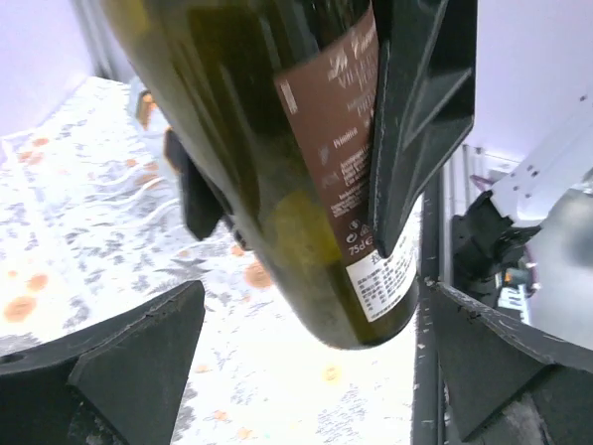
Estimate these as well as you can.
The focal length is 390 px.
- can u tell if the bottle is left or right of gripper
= left
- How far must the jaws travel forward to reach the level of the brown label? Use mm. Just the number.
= 18
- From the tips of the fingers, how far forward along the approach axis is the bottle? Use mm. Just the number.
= 15
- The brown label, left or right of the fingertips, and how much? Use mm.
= right: 4
